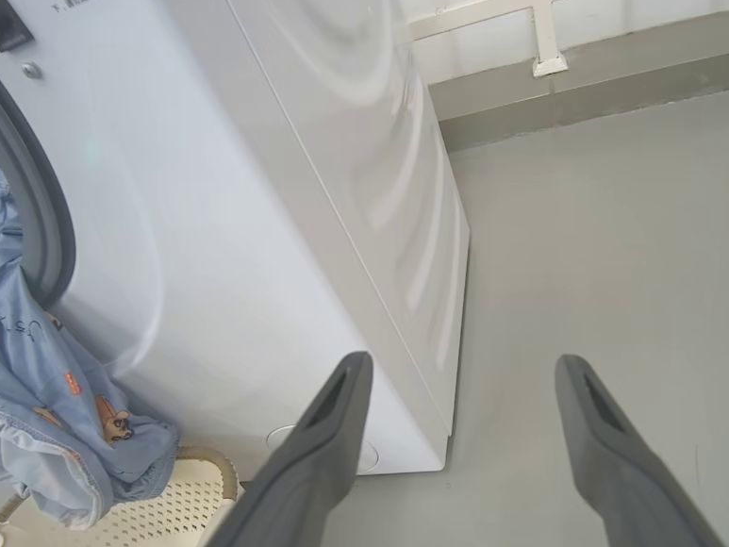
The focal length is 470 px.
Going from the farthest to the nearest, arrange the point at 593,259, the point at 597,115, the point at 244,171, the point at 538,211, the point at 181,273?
the point at 597,115 > the point at 538,211 > the point at 593,259 > the point at 181,273 > the point at 244,171

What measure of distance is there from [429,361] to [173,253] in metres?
0.233

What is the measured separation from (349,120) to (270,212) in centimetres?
12.3

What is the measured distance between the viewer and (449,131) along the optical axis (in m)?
0.865

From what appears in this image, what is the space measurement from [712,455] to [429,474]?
24.9 cm

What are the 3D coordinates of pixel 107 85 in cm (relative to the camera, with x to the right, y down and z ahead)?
(-11.2, -8.3, 22.4)

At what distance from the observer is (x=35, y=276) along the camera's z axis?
13.78 inches

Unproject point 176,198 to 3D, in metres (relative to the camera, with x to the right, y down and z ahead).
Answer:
(-0.095, -0.038, 0.258)

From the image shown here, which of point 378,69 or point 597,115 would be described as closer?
point 378,69

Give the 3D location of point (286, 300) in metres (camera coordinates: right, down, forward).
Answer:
(-0.046, 0.017, 0.293)

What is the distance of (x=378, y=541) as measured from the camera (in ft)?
1.334

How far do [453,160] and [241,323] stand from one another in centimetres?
67.1

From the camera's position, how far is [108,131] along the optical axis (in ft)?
0.813

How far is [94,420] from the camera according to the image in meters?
0.362

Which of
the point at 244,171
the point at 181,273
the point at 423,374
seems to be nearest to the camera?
the point at 244,171

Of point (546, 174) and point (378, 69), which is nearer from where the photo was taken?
point (378, 69)

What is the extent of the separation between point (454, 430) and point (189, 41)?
392mm

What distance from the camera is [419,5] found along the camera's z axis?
0.866 meters

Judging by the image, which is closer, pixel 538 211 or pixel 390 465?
pixel 390 465

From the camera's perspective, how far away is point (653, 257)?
1.658 feet

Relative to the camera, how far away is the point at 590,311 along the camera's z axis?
0.489 m

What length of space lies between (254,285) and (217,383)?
12.0cm

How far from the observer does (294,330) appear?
0.310 metres
